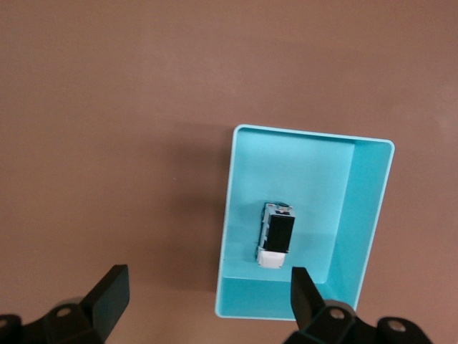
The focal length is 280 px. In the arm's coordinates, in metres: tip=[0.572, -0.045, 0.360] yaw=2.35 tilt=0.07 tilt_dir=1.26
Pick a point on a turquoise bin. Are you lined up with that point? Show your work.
Turquoise bin: at (330, 175)
Where the gripper would land: (216, 170)
Offset right in the picture ~ 0.214 m
Offset up in the picture ~ -0.015 m
Picture right, in the arm's axes = (cos(yaw), sin(yaw)) = (cos(2.35), sin(2.35)) = (-0.703, 0.711)
Picture up, in the arm's axes = (-sin(yaw), cos(yaw)) = (-0.711, -0.703)
Move = offset right * picture right + offset up * picture up = 0.214 * (-0.703, 0.711) + (-0.015) * (-0.711, -0.703) = (-0.140, 0.163) m
New position = tip + move = (0.572, -0.045) + (-0.140, 0.163) = (0.432, 0.118) m
Distance to move = sqrt((-0.140)**2 + 0.163**2) = 0.215 m
Lined up (within 0.02 m)? 0.215 >= 0.02, so no
